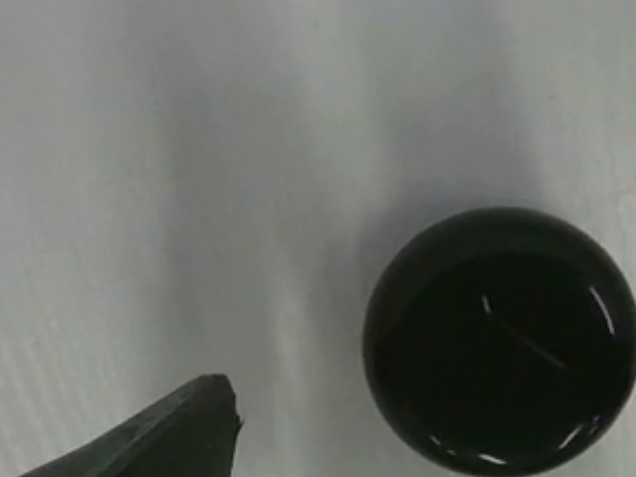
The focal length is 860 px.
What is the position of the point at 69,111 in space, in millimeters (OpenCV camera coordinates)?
(-43, -22, 162)

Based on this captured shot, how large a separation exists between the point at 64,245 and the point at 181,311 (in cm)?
2.4

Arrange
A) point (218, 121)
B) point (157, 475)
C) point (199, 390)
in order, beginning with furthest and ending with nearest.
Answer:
point (218, 121) > point (199, 390) > point (157, 475)

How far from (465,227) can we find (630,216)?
3.5 cm

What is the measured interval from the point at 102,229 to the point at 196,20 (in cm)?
4.2

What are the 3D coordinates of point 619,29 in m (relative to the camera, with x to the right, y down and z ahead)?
(0.053, -0.037, 0.148)

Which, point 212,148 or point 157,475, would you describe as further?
point 212,148

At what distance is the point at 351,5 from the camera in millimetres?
153

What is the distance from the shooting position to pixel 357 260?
0.529 ft

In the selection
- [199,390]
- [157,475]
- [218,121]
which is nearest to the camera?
[157,475]

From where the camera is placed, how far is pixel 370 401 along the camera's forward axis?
0.544 ft

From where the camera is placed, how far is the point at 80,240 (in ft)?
0.55

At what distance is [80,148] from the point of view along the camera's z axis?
0.535 feet

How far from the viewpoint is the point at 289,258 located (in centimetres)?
16.2

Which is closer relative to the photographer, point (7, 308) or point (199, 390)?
point (199, 390)

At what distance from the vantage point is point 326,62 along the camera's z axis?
0.509 ft

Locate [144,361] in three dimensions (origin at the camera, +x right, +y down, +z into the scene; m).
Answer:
(-0.032, 0.024, 0.169)

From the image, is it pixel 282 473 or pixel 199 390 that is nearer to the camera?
pixel 199 390

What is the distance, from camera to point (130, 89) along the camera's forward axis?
0.16 meters

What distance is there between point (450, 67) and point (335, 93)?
0.02m

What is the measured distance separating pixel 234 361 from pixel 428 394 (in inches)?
1.59

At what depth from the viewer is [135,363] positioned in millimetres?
170
